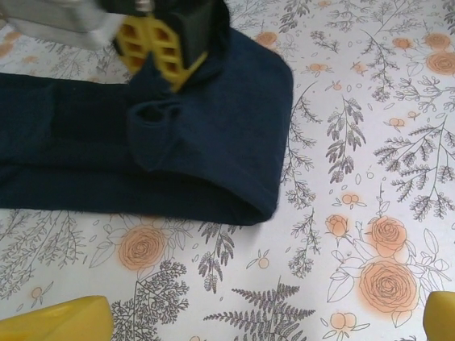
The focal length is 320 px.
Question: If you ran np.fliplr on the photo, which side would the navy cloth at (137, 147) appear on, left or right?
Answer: Right

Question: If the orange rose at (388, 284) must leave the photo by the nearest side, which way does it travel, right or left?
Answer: Right

